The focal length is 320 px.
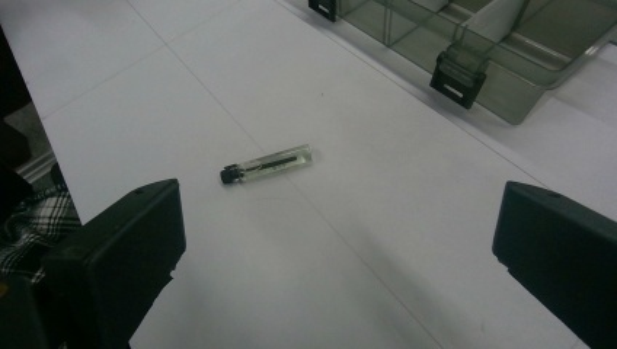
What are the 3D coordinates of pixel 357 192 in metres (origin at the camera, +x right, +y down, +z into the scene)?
(0.026, 0.010, 0.168)

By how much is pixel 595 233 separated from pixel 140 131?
0.229 meters

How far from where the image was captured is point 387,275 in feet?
0.480

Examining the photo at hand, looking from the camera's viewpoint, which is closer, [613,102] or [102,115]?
[613,102]

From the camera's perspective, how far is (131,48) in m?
0.257

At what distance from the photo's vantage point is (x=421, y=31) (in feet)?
0.583

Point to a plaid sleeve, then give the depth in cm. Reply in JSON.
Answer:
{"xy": [28, 224], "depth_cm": 28.1}

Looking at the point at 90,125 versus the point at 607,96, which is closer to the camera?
the point at 607,96

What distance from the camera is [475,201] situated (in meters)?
0.157

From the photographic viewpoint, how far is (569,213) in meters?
0.070

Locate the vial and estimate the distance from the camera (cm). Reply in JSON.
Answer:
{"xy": [268, 165], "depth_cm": 17.9}

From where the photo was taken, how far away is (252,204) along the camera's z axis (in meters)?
0.173

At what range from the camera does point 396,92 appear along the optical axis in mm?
196

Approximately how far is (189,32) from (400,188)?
0.689ft

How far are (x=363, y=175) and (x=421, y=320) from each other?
0.246ft

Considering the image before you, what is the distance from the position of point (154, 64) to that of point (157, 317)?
0.184 m

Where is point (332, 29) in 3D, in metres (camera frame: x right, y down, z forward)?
(0.018, -0.106, 0.232)

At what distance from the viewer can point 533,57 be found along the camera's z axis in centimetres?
19.4

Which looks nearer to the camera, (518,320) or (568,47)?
(518,320)
